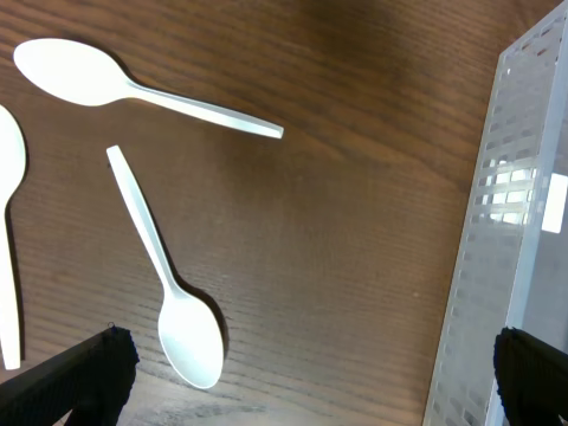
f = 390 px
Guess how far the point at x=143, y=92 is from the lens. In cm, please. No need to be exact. Looks like 26 centimeters.
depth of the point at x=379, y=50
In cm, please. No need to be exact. 28 centimeters or so.
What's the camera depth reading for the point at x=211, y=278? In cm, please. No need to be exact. Estimated at 27 centimeters.
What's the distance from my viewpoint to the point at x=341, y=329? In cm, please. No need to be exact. I'd say 27 centimeters.
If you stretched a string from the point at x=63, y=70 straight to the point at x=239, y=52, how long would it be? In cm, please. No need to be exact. Roughly 11 centimeters in a straight line.
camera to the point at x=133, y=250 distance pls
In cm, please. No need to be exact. 26 centimeters or so.
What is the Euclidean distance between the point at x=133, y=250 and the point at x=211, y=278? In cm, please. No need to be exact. Best guess: 6 centimeters.
